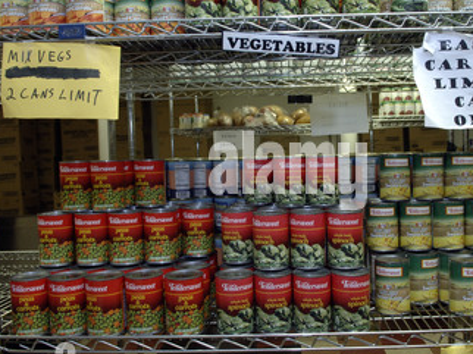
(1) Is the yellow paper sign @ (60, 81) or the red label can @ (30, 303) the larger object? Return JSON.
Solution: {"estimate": "yellow paper sign"}
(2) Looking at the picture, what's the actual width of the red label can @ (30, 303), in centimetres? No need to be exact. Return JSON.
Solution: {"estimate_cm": 7}
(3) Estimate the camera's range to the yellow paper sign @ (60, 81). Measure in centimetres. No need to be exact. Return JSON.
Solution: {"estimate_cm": 107}
